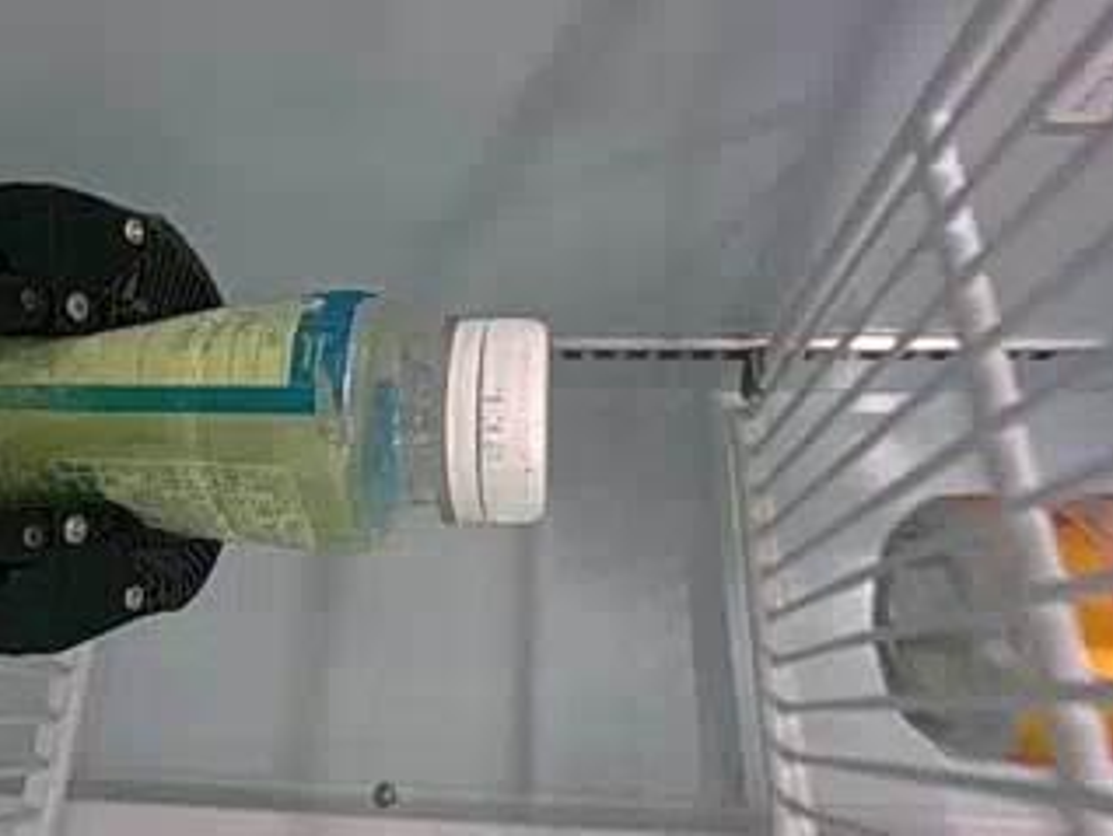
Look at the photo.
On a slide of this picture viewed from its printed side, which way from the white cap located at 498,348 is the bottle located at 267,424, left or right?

left

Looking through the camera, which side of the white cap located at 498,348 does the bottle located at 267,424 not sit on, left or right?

right

